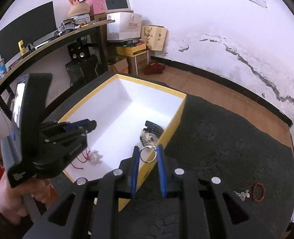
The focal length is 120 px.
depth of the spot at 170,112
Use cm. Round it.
Approximately 36 centimeters.
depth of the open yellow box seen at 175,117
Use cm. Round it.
Approximately 26 centimeters.
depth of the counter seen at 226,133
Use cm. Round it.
Approximately 33 centimeters.
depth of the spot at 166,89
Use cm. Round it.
Approximately 31 centimeters.
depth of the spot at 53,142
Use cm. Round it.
Approximately 11 centimeters.
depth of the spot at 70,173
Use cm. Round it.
Approximately 26 centimeters.
